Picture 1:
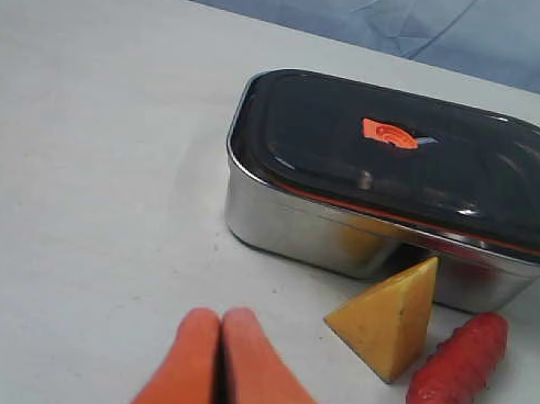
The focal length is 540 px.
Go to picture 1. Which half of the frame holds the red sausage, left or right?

right

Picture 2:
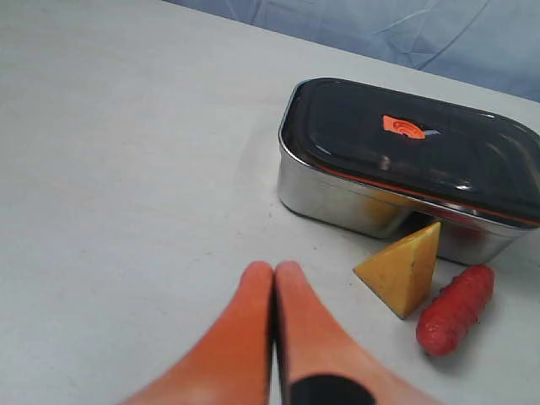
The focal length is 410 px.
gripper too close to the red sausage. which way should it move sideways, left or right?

left

